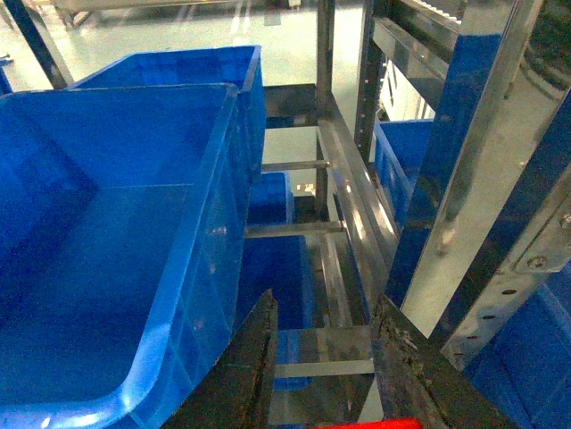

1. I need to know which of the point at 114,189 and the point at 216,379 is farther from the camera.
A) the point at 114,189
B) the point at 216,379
A
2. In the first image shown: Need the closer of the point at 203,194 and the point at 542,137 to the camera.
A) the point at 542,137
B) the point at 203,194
A
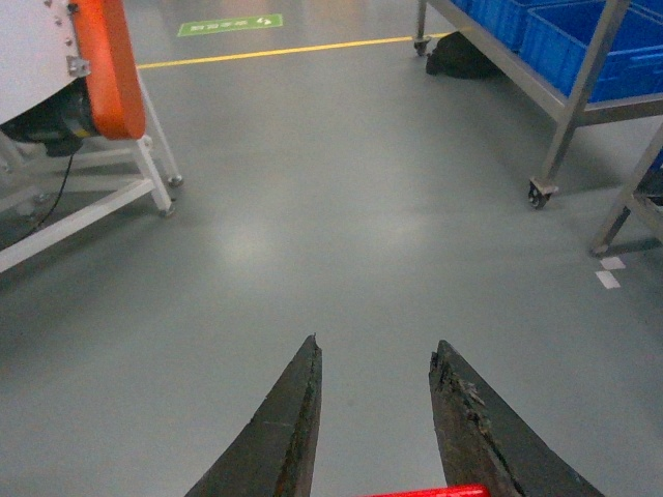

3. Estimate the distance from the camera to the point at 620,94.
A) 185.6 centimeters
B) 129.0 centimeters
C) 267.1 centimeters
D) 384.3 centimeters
B
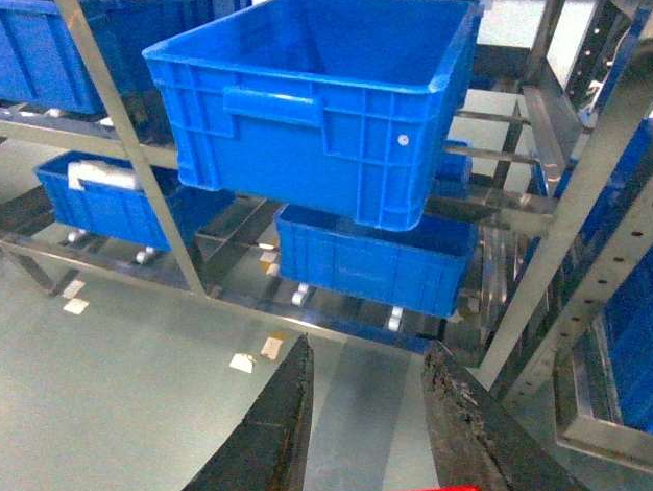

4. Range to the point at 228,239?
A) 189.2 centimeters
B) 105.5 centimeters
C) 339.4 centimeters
B
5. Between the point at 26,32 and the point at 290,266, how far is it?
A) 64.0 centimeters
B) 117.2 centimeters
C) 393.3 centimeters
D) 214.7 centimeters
A
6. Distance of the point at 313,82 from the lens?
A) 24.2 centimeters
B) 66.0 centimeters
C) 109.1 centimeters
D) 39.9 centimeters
D
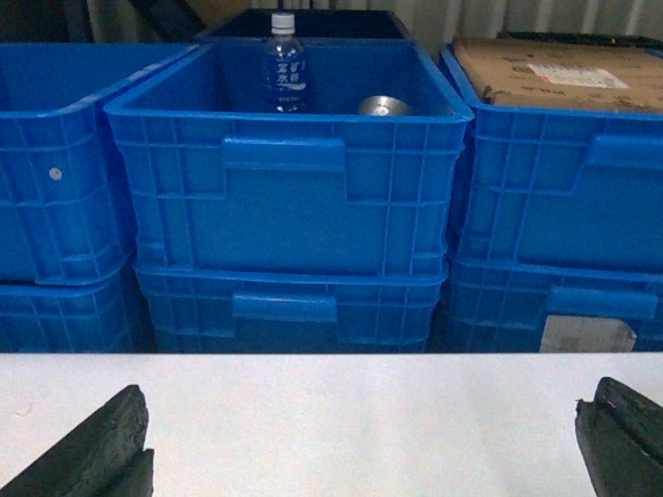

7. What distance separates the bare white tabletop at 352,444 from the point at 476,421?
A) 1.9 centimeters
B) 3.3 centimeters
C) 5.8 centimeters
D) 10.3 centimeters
D
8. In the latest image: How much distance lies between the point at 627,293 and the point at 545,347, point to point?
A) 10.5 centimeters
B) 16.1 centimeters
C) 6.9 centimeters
A
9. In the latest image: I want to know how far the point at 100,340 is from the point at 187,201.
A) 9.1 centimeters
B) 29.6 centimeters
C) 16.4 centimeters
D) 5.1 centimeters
C
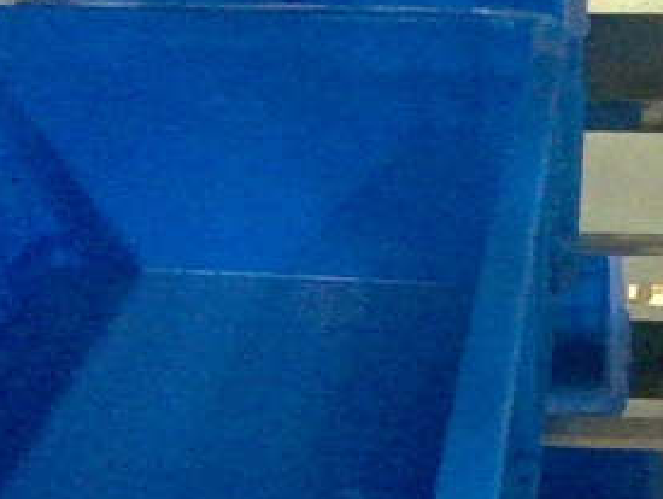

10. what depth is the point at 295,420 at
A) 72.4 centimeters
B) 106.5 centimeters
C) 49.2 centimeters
C
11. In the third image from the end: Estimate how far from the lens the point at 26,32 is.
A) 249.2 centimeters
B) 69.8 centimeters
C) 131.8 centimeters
B
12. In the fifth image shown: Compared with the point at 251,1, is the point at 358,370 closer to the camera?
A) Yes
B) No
A
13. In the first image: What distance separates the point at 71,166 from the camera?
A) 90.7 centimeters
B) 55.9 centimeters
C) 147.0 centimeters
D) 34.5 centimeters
B
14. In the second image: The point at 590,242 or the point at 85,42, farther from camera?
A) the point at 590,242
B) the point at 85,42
A
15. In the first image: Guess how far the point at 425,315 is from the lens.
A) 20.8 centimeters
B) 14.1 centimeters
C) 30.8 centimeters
C
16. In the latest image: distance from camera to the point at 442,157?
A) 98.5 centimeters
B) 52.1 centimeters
B
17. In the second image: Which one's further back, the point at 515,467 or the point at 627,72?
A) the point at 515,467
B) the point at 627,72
B
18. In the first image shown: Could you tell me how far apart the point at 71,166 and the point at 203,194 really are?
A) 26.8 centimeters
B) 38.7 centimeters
B
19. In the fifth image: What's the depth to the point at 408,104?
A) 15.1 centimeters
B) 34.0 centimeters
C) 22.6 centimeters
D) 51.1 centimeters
D
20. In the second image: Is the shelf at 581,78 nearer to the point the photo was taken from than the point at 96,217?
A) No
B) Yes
B
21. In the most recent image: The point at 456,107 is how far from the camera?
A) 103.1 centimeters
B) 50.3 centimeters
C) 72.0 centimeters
B
